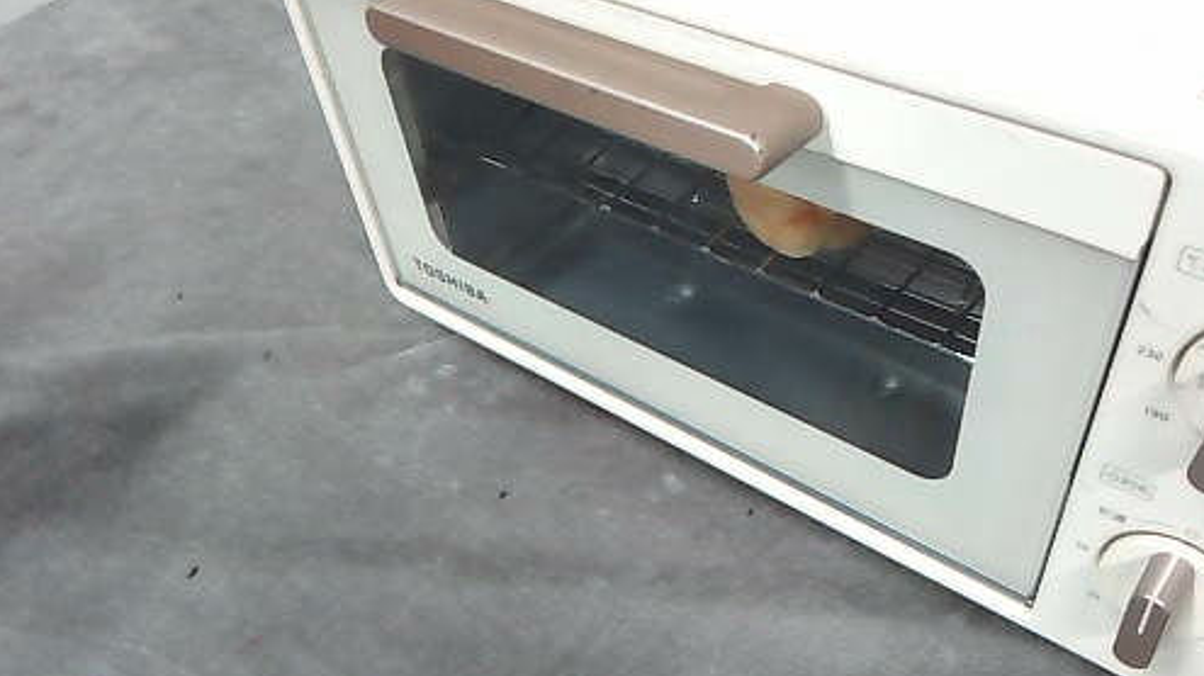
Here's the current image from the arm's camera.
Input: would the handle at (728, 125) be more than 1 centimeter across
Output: yes
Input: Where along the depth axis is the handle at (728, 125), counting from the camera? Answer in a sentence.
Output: The distance between the lens and the handle at (728, 125) is 25.5 centimeters.
